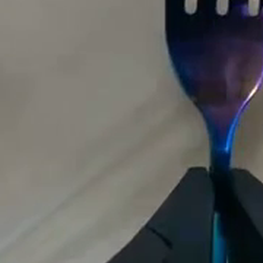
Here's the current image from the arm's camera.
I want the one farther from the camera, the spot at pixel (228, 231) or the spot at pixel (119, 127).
the spot at pixel (119, 127)
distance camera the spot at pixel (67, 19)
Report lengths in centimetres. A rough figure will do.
11 centimeters
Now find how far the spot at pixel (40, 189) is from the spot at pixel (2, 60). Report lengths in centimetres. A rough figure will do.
3 centimeters
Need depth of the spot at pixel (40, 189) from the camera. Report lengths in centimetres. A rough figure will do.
12 centimeters
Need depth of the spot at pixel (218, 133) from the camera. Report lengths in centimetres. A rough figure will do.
10 centimeters
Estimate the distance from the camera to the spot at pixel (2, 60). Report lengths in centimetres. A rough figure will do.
11 centimeters
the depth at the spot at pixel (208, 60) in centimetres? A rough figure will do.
10 centimeters
